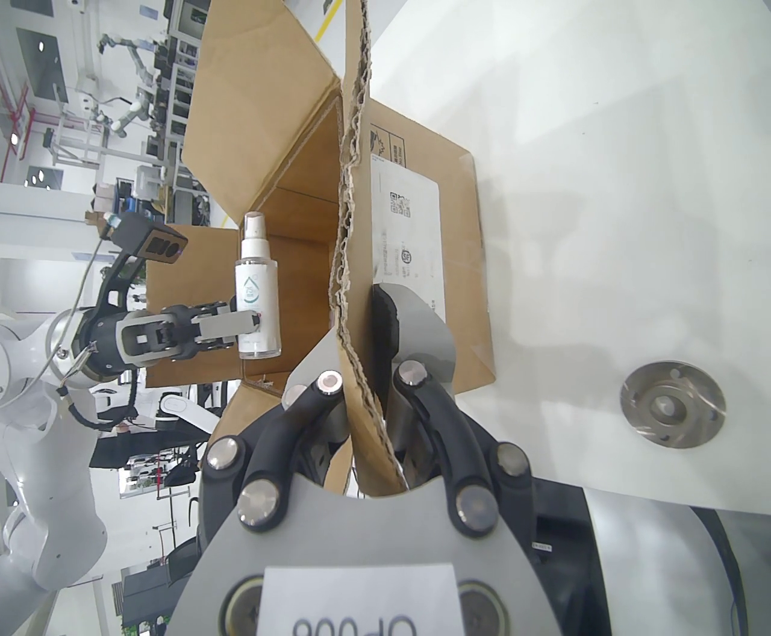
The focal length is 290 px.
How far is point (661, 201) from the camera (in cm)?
17.6
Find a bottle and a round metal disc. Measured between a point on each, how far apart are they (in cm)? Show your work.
Bottle: at (255, 270), depth ≈ 30.7 cm
Round metal disc: at (670, 403), depth ≈ 16.8 cm
Difference in the image plane ≈ 33.2 cm
Depth difference = 30.7 − 16.8 = 13.9 cm
Total distance = √(difference in the image plane² + depth difference²) = √(33.2² + 13.9²) = 36.0 cm
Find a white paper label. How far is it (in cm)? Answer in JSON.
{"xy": [400, 599], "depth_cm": 4.4}
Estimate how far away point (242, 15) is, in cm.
20.2
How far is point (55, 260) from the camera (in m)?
4.333
